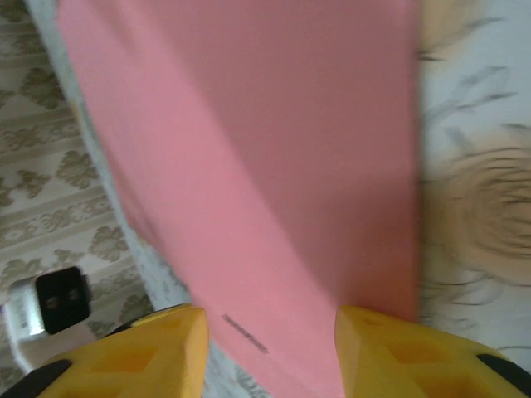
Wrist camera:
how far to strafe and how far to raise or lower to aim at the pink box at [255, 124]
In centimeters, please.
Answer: left by 0.5; up by 5.0
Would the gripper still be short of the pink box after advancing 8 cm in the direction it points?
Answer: Nope.
